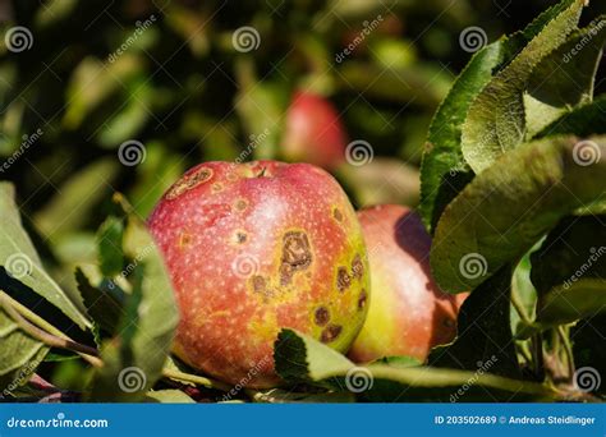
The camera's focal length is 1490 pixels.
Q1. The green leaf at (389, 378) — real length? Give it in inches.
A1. Roughly 3 in.

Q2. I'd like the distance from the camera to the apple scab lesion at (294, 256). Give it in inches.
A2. Roughly 18 in.

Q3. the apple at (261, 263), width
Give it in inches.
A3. Roughly 3 in.

